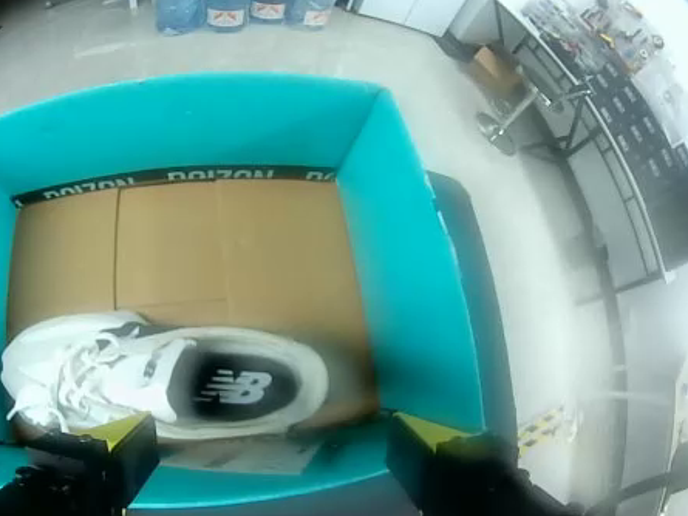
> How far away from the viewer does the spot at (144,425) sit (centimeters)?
Roughly 7.7 cm.
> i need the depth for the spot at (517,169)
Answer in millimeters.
Looks like 1986 mm.
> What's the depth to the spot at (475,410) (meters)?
0.189 m, roughly.
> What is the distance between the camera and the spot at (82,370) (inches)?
Close to 6.3 in.
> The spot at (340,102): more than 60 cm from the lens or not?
no
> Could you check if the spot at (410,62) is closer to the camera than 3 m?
yes
